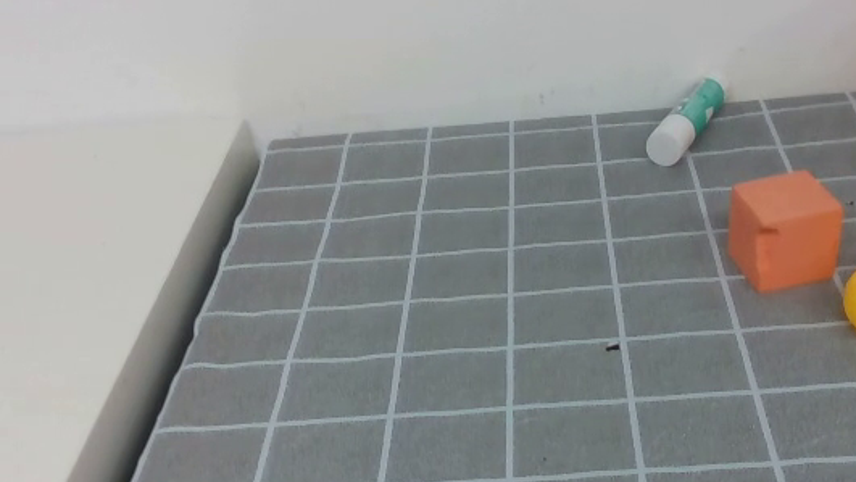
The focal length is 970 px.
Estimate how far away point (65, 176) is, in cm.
61.5
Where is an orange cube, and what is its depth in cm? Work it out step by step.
Pixel: (785, 220)
Edges: (731, 241), (842, 220)
Apparent size = √((842 − 731)² + (241 − 220)²) = 113 px
True size ≈ 5.3 cm
Distance = focal length × true size ÷ apparent size = 970 × 5.3 ÷ 113 = 45.5 cm
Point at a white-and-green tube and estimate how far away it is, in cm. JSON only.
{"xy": [685, 123], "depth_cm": 57.4}
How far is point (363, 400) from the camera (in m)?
0.432
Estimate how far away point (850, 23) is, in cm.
59.2
